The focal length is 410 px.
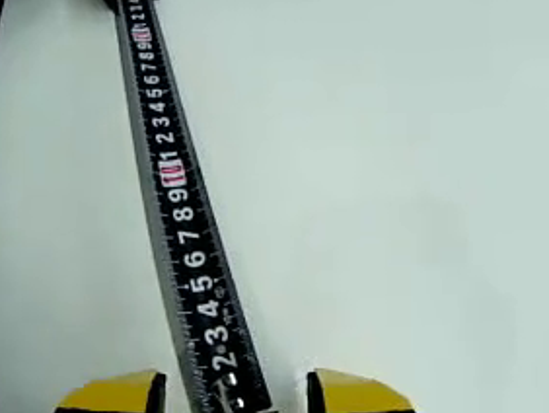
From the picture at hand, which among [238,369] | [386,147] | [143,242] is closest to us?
[238,369]

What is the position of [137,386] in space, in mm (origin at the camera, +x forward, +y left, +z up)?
(95, 34, -47)

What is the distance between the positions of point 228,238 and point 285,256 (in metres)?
0.02

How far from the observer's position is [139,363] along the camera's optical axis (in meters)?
0.14

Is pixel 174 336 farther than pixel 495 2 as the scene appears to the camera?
No

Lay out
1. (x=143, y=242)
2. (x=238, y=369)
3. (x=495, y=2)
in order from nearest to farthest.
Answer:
(x=238, y=369)
(x=143, y=242)
(x=495, y=2)

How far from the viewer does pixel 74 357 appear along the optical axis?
0.14 metres

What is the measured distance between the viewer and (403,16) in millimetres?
246

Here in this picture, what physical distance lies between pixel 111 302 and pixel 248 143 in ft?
0.31

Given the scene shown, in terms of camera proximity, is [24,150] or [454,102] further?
[454,102]

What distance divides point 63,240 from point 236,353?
91mm

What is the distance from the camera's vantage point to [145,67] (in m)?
0.20

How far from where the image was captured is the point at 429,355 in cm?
15.2

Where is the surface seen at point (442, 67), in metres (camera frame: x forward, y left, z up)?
(0.225, -0.104, 0.081)

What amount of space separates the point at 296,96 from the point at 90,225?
120 millimetres

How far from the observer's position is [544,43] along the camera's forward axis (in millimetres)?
250

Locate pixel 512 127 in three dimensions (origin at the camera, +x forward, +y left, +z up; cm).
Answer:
(20.8, -13.9, 4.2)

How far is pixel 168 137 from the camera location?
0.603ft

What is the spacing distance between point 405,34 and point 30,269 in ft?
0.81

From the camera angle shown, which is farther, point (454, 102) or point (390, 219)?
point (454, 102)

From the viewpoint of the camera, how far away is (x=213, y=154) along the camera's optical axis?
0.619 ft

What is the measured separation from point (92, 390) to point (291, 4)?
0.24 metres

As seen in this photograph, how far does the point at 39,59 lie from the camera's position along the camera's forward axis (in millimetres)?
216
